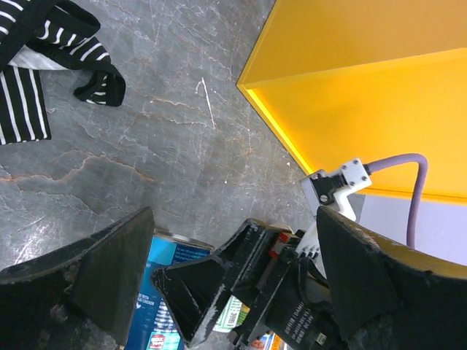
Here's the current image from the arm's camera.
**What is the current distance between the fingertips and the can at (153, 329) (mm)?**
173

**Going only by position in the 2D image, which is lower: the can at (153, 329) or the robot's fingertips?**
the can at (153, 329)

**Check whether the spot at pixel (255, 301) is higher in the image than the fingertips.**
no

